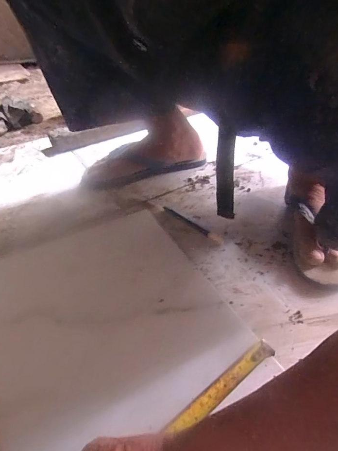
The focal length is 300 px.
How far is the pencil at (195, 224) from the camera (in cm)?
48.2
